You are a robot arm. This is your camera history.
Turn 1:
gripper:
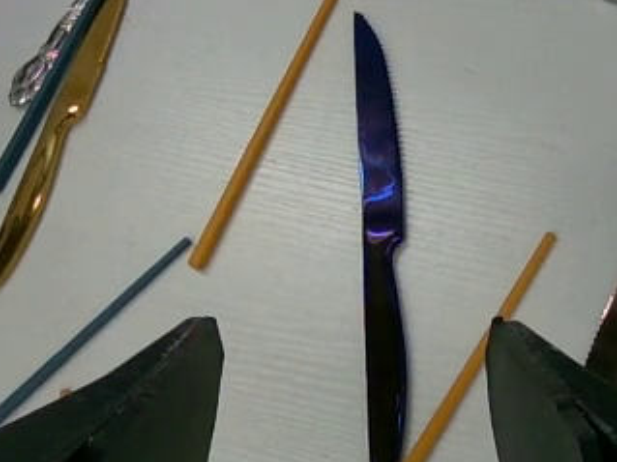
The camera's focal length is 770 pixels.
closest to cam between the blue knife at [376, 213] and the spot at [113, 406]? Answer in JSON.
{"estimate": "spot at [113, 406]"}

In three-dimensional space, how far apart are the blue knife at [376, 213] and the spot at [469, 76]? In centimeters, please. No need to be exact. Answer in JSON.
{"estimate_cm": 8}

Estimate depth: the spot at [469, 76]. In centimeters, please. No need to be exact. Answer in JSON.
{"estimate_cm": 34}

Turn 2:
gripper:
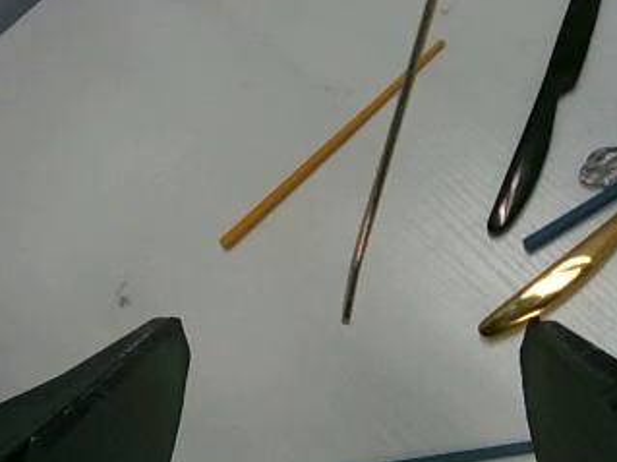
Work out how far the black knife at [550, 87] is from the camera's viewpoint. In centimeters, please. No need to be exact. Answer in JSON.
{"estimate_cm": 44}

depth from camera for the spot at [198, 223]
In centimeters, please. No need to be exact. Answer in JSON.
{"estimate_cm": 48}

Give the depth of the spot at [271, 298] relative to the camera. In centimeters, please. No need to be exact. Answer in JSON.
{"estimate_cm": 44}

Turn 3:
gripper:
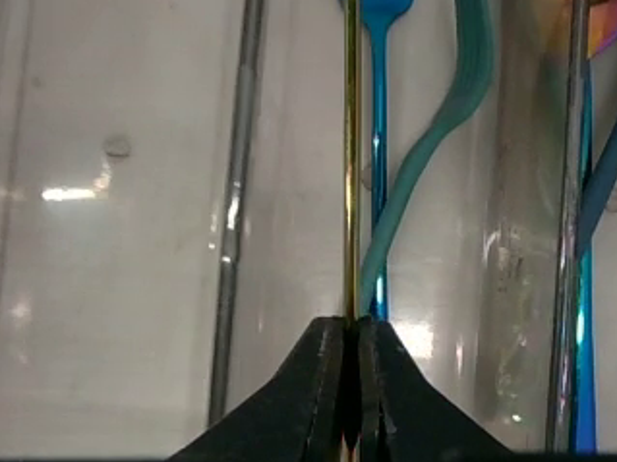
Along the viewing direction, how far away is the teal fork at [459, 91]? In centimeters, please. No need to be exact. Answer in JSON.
{"estimate_cm": 24}

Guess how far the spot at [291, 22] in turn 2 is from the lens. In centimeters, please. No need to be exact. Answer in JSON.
{"estimate_cm": 53}

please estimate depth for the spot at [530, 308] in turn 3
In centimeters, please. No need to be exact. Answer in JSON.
{"estimate_cm": 23}

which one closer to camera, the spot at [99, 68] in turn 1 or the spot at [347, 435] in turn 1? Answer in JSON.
{"estimate": "spot at [347, 435] in turn 1"}

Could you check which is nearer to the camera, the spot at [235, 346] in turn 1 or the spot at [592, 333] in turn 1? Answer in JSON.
{"estimate": "spot at [592, 333] in turn 1"}

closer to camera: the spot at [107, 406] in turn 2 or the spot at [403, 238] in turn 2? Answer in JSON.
{"estimate": "spot at [107, 406] in turn 2"}

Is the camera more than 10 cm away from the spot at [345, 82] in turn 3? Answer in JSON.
{"estimate": true}

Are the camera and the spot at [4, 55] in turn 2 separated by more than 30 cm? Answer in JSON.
{"estimate": true}

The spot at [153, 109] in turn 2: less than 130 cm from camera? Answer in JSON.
{"estimate": true}

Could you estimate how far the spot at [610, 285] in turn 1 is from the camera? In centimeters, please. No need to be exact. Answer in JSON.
{"estimate_cm": 30}

